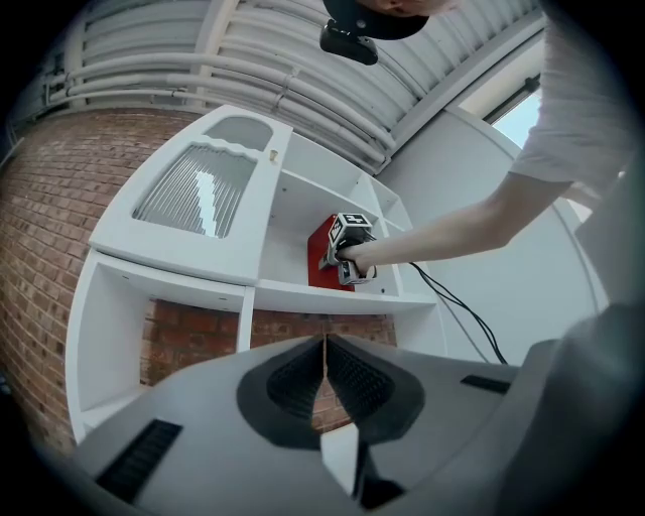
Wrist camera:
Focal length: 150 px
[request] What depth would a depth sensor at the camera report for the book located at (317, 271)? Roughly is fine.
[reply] Approx. 49 centimeters
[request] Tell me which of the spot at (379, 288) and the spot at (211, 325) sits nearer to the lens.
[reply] The spot at (211, 325)
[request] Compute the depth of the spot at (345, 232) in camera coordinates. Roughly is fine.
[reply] Approx. 34 centimeters
